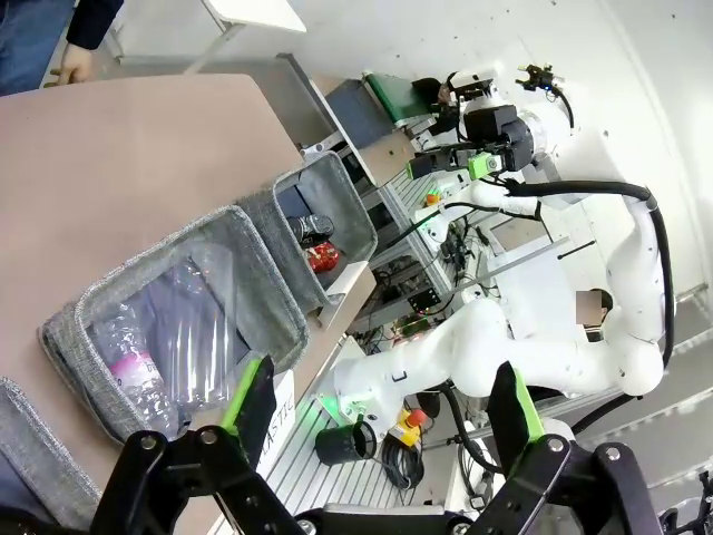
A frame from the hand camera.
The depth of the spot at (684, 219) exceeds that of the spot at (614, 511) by 2.14 metres.
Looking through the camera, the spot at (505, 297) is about 1.43 metres away.
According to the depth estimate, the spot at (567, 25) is 2.13 metres from the camera.
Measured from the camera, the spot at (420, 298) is 1.45 metres away.
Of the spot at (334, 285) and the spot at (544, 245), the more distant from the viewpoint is the spot at (544, 245).
